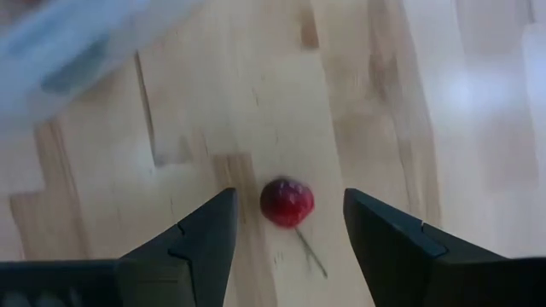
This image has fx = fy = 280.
Q: Identify whichever of the red stemmed cherry near (287, 205) and the point at (161, 276) lies farther from the camera.
[1] the point at (161, 276)
[2] the red stemmed cherry near (287, 205)
A: 2
Q: Which has more distance from the camera: the point at (425, 115) or the point at (383, 223)?
[1] the point at (425, 115)
[2] the point at (383, 223)
A: 1
Q: Checking: how far is the point at (497, 221) from my camera right now?
[1] 334 millimeters
[2] 178 millimeters
[3] 95 millimeters
A: 2
Q: Estimate depth: the point at (66, 136).
[1] 75 millimeters
[2] 119 millimeters
A: 2
Q: What depth would a depth sensor at the camera report for the point at (192, 85)?
[1] 130 millimeters
[2] 224 millimeters
A: 1
Q: Work out how far the point at (442, 217) is from the camera's viewpoint.
[1] 326 millimeters
[2] 169 millimeters
[3] 1218 millimeters
[4] 630 millimeters
A: 2
